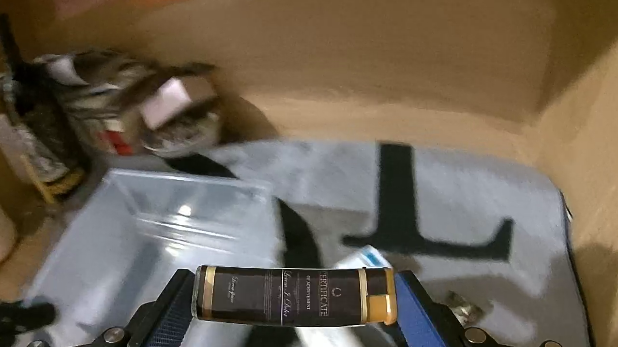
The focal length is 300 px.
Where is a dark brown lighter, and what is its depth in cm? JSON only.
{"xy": [296, 296], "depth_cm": 10.8}
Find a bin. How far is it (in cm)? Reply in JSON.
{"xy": [165, 227], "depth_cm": 27.9}
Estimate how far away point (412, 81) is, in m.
0.31
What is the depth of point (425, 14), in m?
0.25
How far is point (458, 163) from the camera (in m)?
0.29
